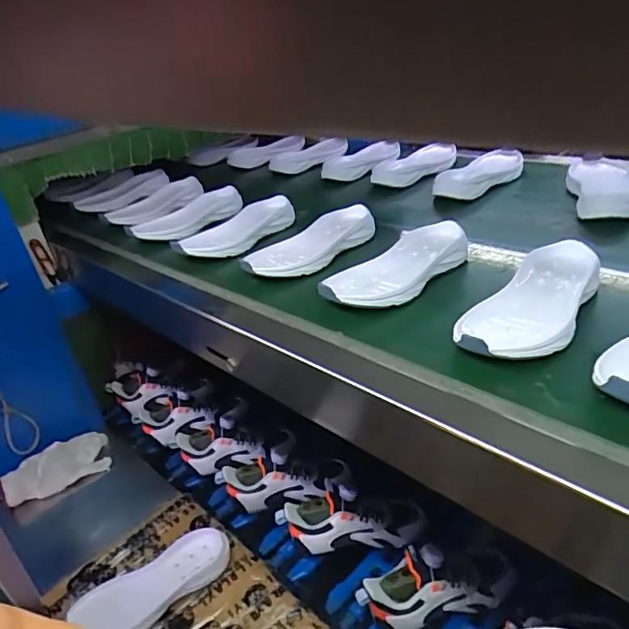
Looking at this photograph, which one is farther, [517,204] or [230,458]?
[230,458]

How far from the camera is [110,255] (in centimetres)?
83.6

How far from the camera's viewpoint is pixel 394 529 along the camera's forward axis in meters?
0.745

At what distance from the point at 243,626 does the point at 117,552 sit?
0.239m

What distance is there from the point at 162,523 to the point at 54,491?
0.724 ft

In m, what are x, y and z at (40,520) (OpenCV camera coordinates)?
(-0.475, 0.357, 0.905)

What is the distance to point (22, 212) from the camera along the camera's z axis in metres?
0.887

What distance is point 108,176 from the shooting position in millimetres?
1103

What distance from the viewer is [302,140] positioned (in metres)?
1.141

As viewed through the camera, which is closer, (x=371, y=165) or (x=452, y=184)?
(x=452, y=184)

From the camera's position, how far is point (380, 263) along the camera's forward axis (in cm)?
62.0

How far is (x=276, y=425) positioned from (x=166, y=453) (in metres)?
0.213

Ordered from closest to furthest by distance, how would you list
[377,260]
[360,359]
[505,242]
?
[360,359] < [377,260] < [505,242]

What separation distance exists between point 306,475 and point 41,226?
2.058 ft

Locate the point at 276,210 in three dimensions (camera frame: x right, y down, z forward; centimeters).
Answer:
(-6.0, -16.1, 81.0)

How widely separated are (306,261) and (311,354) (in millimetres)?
187

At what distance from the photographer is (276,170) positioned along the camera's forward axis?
1.117 m

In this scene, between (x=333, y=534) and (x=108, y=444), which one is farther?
(x=108, y=444)

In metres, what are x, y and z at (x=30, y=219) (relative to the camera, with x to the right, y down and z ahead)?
(-0.490, -0.164, 0.899)

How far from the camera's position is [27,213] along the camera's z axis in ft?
2.930

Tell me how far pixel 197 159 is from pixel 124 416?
0.603 m

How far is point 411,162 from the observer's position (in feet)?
3.066

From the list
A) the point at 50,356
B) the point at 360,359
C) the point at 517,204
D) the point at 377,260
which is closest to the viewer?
the point at 360,359
